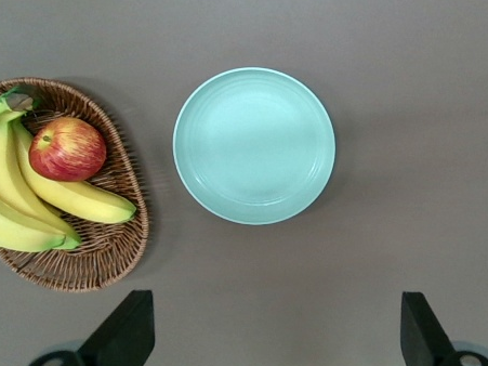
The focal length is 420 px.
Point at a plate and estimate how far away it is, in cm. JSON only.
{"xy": [254, 145], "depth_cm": 53.2}
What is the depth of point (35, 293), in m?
0.578
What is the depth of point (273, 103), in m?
0.521
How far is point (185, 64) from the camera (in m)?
0.512
